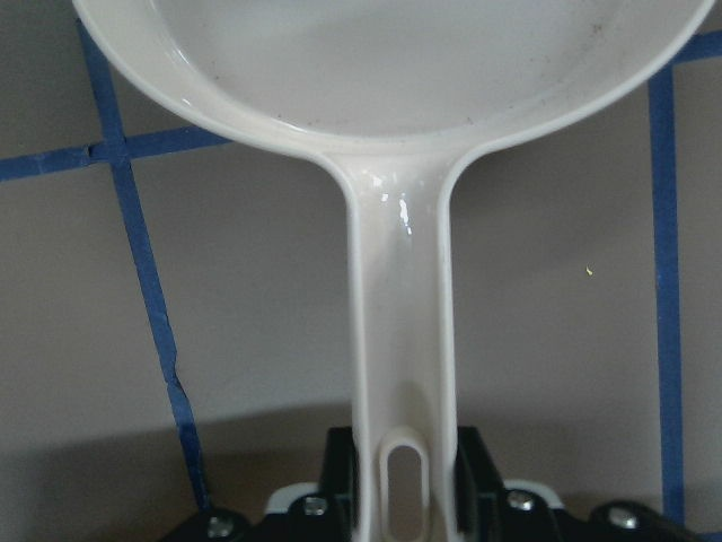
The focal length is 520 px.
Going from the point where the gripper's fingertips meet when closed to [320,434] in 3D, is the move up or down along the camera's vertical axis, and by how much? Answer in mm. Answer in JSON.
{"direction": "down", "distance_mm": 23}

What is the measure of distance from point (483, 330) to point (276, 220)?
4.23 inches

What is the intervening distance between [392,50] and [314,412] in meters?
0.169

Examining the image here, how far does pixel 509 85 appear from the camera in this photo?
196 millimetres

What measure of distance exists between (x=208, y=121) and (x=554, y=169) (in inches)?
5.59

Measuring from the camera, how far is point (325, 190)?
234 millimetres

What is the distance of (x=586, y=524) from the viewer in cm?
11.1

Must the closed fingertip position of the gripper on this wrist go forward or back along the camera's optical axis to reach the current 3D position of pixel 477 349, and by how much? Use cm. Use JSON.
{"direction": "forward", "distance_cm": 8.3}

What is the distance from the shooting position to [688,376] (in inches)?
9.29

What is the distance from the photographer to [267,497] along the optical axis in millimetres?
272

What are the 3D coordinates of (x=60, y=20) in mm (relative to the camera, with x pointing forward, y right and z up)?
(229, -133, 111)

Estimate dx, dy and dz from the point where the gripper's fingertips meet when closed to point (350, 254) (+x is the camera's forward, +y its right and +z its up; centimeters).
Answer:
(0.5, -1.6, 6.4)

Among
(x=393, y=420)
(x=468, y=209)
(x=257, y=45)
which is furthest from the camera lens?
(x=468, y=209)

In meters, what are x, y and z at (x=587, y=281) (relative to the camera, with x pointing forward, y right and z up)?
(0.231, 0.100, -0.004)

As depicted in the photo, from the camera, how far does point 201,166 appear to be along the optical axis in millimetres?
237

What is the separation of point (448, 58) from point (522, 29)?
0.028 meters

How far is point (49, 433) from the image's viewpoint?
0.277 meters

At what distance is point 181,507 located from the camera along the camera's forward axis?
27.9 cm

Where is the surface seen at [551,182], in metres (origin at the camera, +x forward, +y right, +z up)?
(0.224, 0.081, 0.039)

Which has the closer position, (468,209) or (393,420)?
(393,420)

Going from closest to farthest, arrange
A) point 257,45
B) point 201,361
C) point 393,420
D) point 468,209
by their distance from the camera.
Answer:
1. point 393,420
2. point 257,45
3. point 468,209
4. point 201,361

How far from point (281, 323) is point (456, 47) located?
142 mm

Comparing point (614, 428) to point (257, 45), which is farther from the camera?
point (614, 428)

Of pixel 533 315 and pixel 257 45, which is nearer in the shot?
pixel 257 45

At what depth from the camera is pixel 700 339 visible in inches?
9.12

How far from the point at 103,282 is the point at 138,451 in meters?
0.091

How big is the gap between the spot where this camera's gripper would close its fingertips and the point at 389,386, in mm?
23
